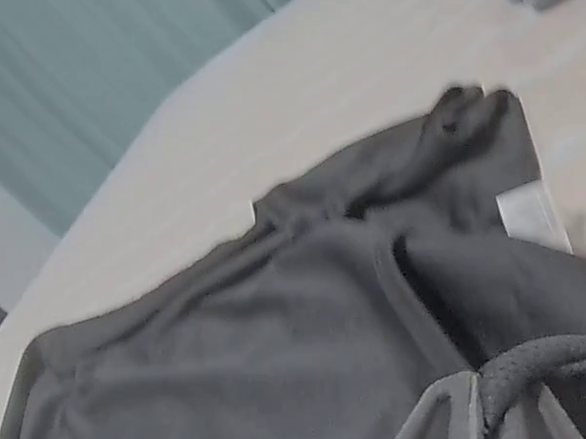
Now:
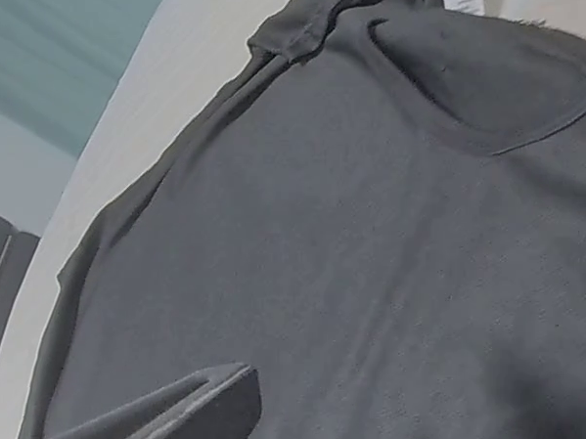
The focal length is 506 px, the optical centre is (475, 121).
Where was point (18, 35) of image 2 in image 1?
[19, 99]
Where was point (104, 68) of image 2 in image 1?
[100, 149]
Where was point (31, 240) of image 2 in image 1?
out of view
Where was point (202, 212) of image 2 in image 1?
[169, 428]
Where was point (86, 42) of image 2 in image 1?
[86, 120]
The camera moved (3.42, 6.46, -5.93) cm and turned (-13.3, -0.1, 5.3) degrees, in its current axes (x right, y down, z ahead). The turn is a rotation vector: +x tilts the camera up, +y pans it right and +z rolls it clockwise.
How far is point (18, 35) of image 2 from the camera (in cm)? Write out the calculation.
Match in image 1: (19, 99)
Lens distortion: too large to triangulate
Depth ≈ 162.0 cm
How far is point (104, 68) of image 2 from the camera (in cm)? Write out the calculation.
Match in image 1: (100, 149)
Lens distortion: too large to triangulate
Depth ≈ 182.4 cm
